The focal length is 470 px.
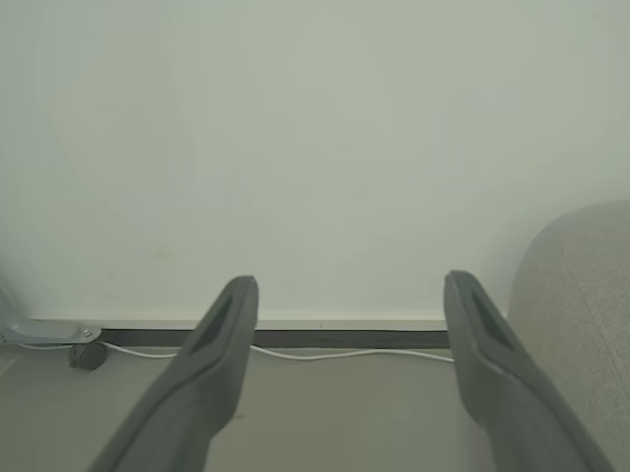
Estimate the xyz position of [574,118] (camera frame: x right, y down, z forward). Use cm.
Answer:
(34.0, -15.5, 59.0)

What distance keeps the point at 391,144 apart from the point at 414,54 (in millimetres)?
126

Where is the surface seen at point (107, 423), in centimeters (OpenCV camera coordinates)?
(-36.1, 32.6, 81.6)

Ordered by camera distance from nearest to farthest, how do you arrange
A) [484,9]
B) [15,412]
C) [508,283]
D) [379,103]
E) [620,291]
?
[620,291], [484,9], [379,103], [508,283], [15,412]

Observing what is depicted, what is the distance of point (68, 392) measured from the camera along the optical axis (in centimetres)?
90.3

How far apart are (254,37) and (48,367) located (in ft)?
2.63

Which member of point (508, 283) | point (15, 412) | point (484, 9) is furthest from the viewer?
point (15, 412)

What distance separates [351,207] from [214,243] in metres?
0.26

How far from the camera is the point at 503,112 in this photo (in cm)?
60.6

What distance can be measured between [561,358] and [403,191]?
381 millimetres

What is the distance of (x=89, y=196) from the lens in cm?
82.5

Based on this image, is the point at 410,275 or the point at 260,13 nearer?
the point at 260,13

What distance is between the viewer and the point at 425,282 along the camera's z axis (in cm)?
77.7

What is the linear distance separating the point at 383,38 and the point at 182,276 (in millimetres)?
554

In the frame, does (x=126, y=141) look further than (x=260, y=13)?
Yes

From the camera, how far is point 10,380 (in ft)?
3.18

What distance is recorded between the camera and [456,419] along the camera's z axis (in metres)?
0.69

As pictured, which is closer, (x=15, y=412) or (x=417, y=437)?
(x=417, y=437)

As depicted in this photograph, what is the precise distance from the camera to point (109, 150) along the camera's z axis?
768 mm

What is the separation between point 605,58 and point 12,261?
3.540ft

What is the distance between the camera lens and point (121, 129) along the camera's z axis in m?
0.74

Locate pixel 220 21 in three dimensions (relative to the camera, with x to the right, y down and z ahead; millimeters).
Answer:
(-125, -286, 625)

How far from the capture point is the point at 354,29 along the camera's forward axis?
1.947 ft
